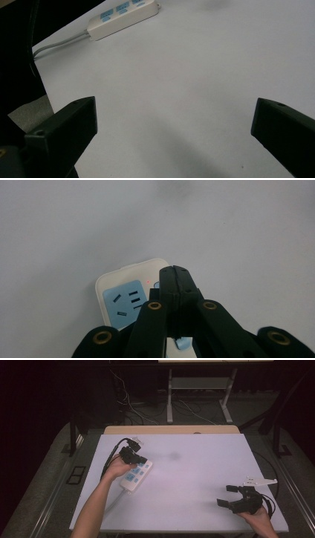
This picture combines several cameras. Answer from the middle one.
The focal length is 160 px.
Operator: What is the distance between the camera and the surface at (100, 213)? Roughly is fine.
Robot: 20 centimeters.
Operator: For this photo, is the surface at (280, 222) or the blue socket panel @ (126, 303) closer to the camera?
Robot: The blue socket panel @ (126, 303).
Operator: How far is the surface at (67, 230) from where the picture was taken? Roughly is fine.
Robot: 18 centimeters.
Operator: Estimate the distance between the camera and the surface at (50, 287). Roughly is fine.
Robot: 16 centimeters.
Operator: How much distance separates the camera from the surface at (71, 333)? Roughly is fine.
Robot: 15 centimeters.
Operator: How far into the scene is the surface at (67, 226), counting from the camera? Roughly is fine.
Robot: 19 centimeters.
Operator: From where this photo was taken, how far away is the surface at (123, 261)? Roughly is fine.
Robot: 18 centimeters.
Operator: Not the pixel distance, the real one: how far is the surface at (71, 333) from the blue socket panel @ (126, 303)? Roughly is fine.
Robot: 7 centimeters.
